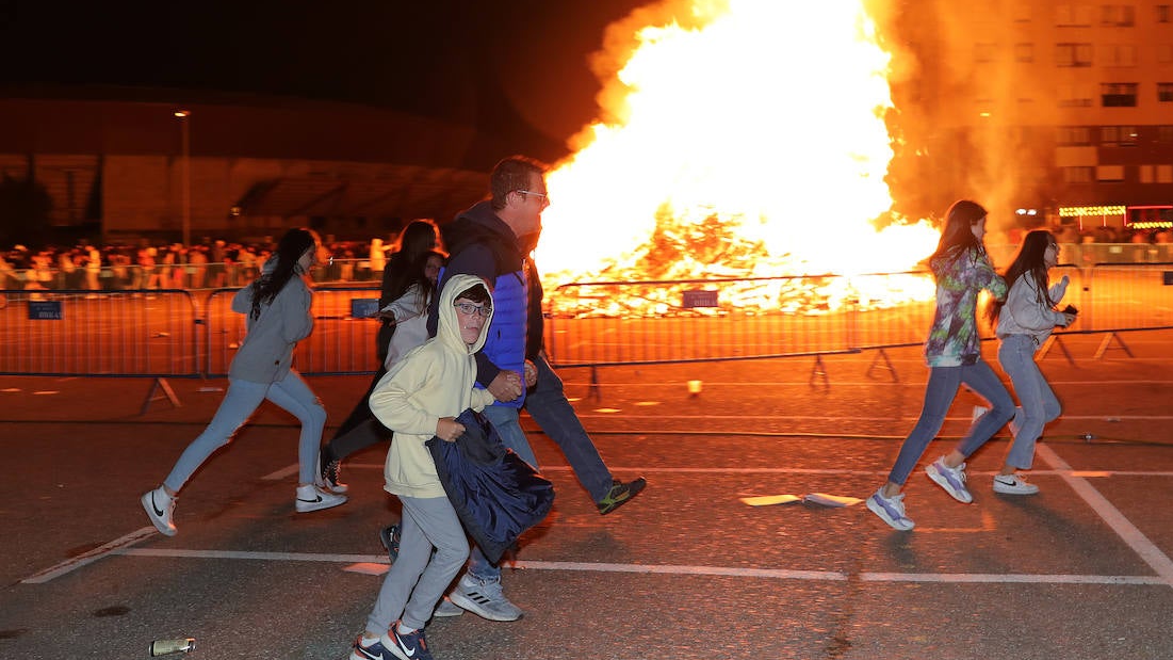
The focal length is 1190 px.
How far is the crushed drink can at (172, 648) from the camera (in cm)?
434.4
